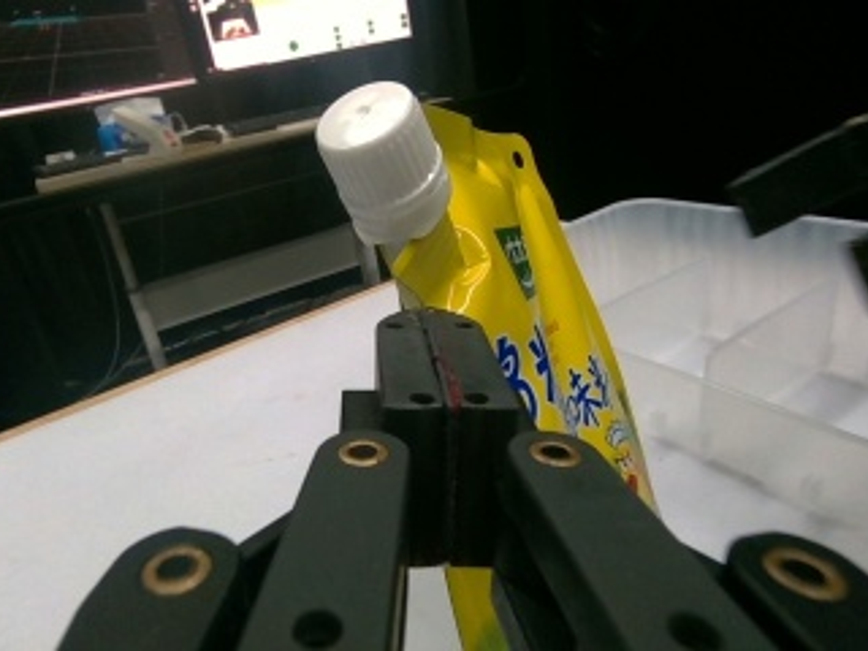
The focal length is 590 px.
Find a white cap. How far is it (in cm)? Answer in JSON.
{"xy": [381, 153], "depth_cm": 12.4}
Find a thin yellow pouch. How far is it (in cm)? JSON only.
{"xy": [443, 193], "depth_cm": 14.1}
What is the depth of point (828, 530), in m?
0.259
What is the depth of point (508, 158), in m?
0.184
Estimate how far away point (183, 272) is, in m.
1.725
